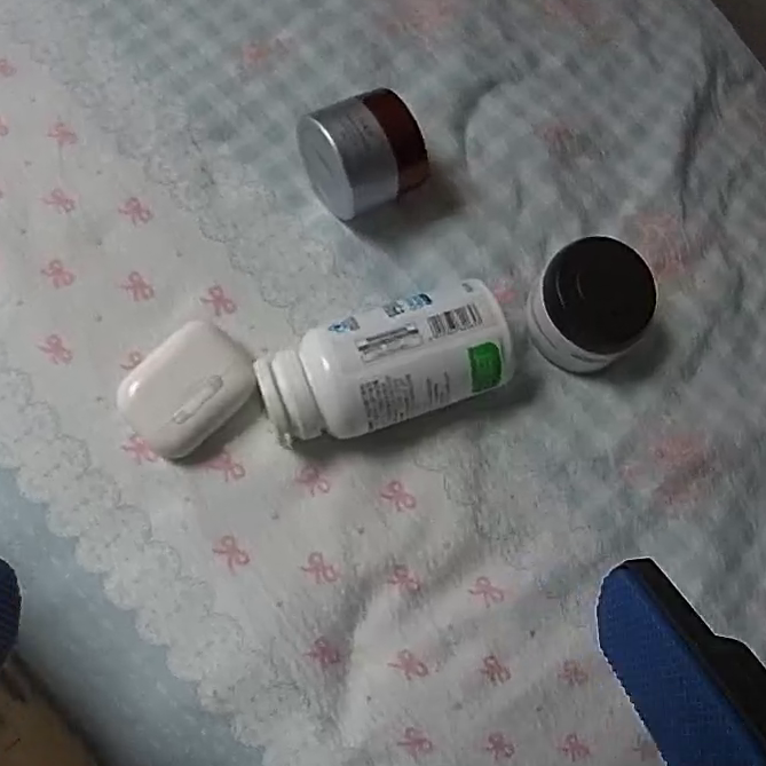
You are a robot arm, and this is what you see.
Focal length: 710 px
The real width of the white pill bottle is roughly 5 cm.
At its longest, the white pill bottle measures roughly 10 cm.
